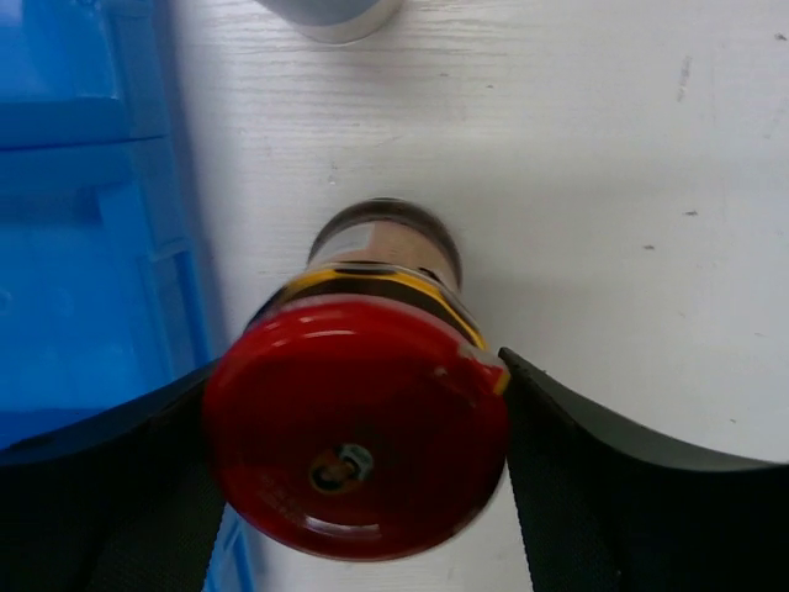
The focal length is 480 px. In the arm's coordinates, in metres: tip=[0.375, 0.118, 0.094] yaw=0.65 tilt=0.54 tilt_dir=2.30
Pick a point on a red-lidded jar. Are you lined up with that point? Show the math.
Red-lidded jar: pixel (358, 432)
Spot straight below the gripper: (374, 357)
Gap right in the picture ≈ 0.001 m
Gap up in the picture ≈ 0.008 m (measured parallel to the ground, though from here the point appears below the landing spot)
Picture right, in the arm's axes = (cos(yaw), sin(yaw)) = (cos(0.65), sin(0.65)) = (0.796, 0.605)
Picture up, in the arm's axes = (-sin(yaw), cos(yaw)) = (-0.605, 0.796)
Move = gap right · picture right + gap up · picture up = 0.001 · (0.796, 0.605) + 0.008 · (-0.605, 0.796) = (-0.004, 0.007) m
New position = tip + move = (0.375, 0.118) + (-0.004, 0.007) = (0.371, 0.125) m
Length of the move = √((-0.004)² + 0.007²) = 0.008 m
Lined up (within 0.02 m)? 0.008 < 0.02, so yes
